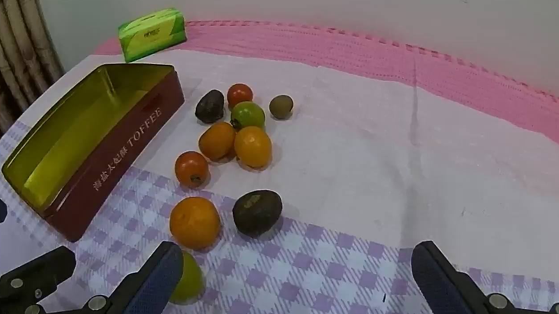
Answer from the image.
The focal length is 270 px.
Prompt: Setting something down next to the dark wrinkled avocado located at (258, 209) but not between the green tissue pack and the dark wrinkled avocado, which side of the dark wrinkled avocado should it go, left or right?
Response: right

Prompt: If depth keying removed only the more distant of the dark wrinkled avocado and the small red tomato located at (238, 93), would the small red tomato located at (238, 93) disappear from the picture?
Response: yes

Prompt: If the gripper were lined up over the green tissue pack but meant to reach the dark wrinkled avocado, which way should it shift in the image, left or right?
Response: right

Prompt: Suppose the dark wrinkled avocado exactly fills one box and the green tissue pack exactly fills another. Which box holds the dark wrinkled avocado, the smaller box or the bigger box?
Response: the smaller box

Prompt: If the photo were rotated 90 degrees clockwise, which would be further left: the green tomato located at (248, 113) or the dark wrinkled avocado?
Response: the dark wrinkled avocado

